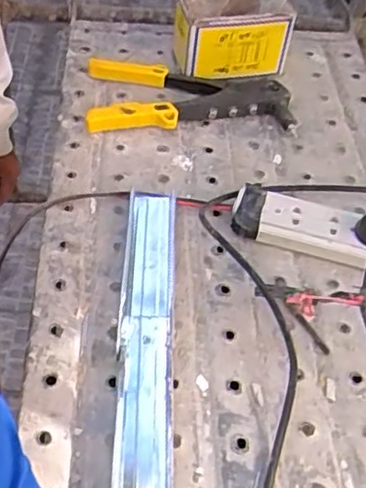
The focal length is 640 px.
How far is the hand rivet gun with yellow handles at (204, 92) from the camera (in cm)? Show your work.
Edges: (85, 114), (293, 114)
Physical size ≈ 25.4 cm
Size in pixels = 293 − 85 = 208 px
Depth = focal length × physical size ÷ size in pixels = 640 × 25.4 ÷ 208 = 78.2 cm
